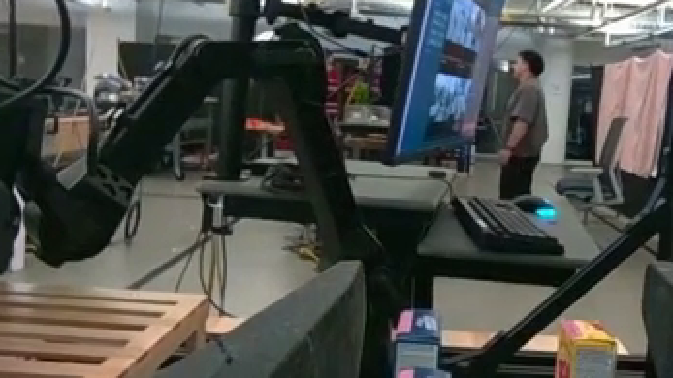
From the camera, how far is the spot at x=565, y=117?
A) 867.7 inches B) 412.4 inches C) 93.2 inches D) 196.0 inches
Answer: D
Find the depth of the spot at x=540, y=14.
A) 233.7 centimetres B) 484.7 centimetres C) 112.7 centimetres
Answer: B
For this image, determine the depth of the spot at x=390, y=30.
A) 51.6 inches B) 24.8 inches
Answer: A
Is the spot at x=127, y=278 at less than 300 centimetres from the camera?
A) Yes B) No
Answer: B
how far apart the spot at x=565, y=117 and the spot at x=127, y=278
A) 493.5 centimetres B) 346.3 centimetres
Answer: B
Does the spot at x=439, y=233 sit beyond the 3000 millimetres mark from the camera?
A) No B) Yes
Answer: A
